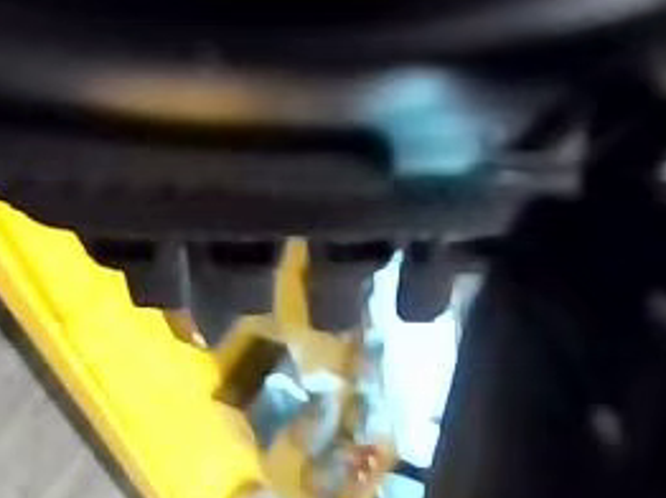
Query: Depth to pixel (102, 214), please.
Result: Looks like 65 millimetres.
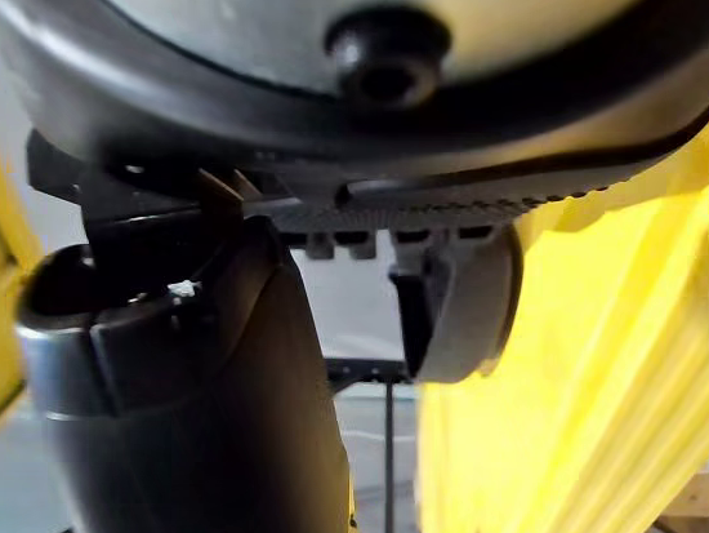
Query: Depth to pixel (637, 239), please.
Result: Looks like 106 millimetres.
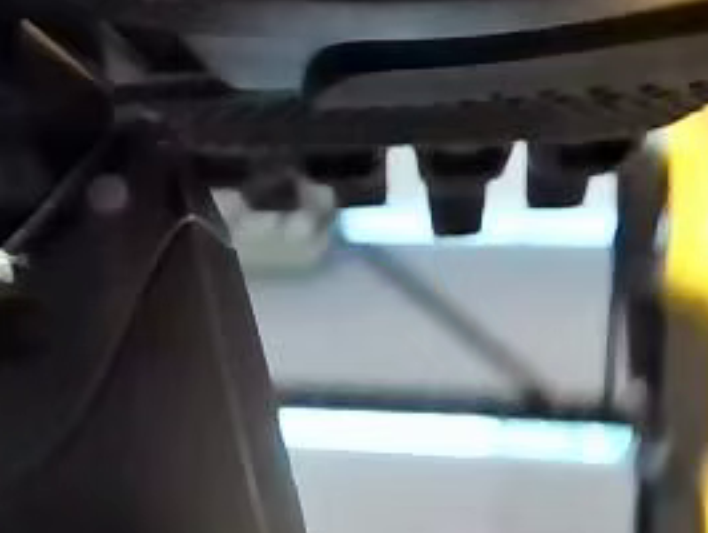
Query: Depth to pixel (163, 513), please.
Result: Looks like 63 millimetres.
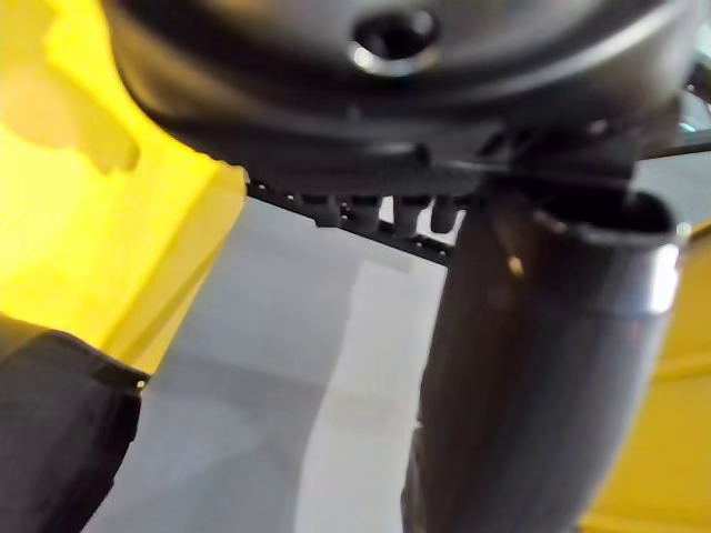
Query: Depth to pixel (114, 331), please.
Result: Looks like 313 millimetres.
